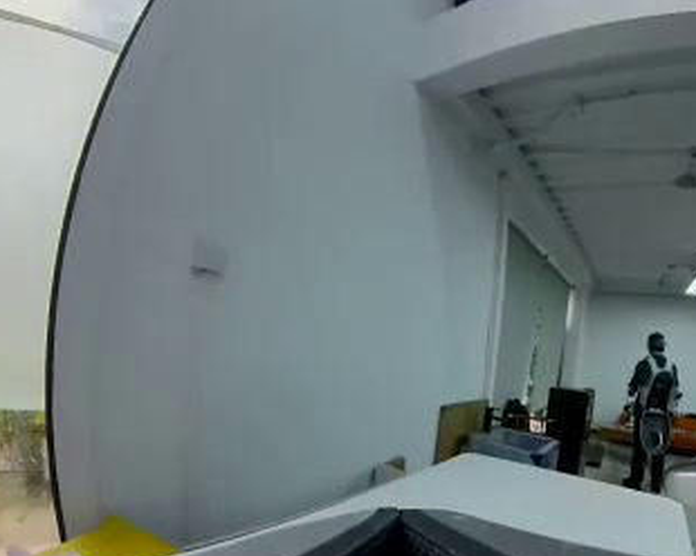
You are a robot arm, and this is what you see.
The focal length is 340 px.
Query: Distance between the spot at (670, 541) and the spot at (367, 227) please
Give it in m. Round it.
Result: Roughly 1.4 m.
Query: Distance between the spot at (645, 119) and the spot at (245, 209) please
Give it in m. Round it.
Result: Roughly 2.4 m.
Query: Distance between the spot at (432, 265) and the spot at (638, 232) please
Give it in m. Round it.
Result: Roughly 3.1 m.
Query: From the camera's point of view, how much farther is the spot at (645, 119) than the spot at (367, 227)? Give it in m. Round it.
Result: Looks like 0.2 m.
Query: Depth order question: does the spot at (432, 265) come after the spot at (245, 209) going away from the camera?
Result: Yep.
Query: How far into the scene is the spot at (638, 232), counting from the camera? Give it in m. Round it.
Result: About 3.0 m from the camera.
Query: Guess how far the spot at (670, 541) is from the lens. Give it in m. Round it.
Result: It's 0.3 m away.
